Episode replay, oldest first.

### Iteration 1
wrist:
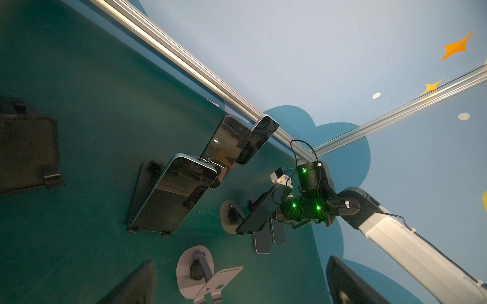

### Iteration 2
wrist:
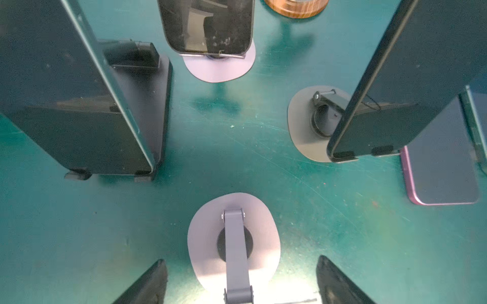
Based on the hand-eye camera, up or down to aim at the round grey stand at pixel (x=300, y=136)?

up

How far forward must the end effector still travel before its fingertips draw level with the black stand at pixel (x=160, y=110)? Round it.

12cm

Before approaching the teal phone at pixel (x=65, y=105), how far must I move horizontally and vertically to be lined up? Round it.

9cm left / 7cm up


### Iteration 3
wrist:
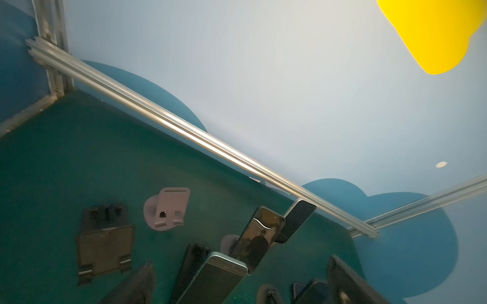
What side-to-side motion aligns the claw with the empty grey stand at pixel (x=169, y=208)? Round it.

14cm left

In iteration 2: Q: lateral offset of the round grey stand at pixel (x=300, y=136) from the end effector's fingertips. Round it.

7cm right

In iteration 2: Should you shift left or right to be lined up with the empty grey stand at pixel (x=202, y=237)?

left

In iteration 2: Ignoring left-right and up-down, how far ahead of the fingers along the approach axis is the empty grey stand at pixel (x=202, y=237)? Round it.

5cm

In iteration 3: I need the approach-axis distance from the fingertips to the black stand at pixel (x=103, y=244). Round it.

12cm

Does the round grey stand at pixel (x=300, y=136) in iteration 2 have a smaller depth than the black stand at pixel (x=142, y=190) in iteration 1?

yes

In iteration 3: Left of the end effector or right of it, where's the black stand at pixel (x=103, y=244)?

left

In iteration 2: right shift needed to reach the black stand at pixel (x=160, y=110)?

no

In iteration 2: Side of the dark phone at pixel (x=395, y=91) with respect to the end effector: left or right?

right

